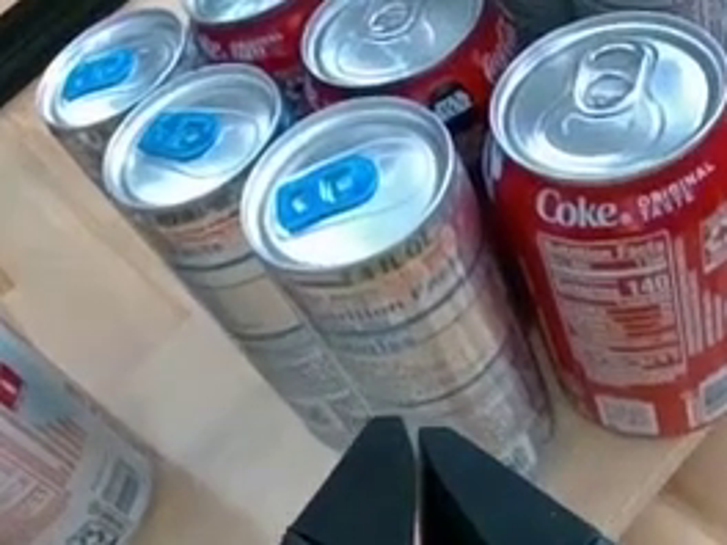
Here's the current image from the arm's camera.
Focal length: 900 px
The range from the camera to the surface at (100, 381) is 44.5 cm.
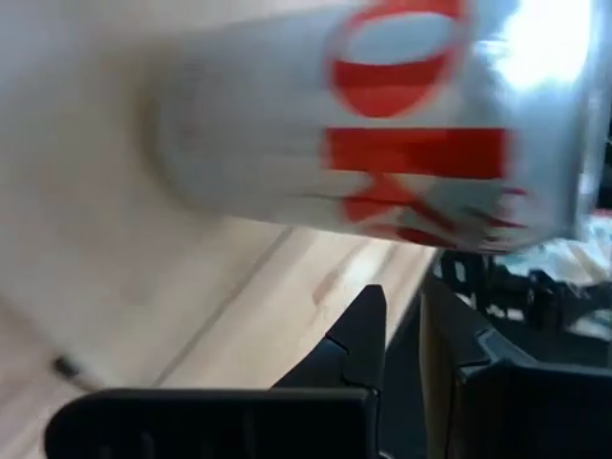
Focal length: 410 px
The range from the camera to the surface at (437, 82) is 7.9 cm.
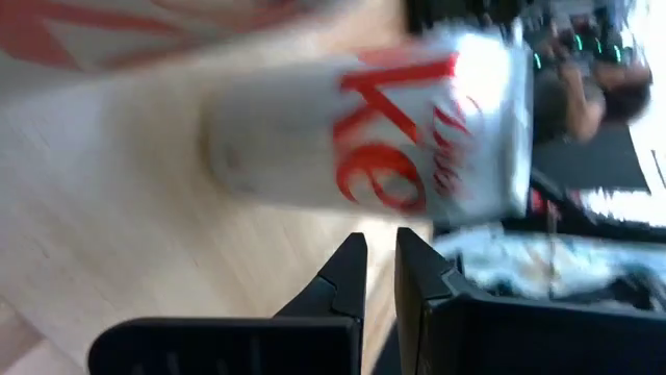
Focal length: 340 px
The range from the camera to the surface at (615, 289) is 69.3 cm.
